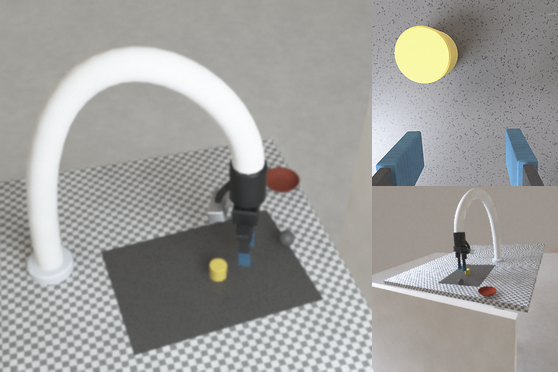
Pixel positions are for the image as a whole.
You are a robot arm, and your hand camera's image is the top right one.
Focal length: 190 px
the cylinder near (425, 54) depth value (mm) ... 108
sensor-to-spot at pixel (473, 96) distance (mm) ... 144
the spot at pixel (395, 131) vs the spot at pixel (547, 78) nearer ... spot at pixel (547, 78)
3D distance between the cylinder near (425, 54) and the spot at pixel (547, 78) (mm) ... 89
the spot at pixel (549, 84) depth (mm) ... 135
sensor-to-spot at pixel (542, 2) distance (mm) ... 123
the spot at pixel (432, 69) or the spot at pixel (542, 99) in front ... spot at pixel (432, 69)
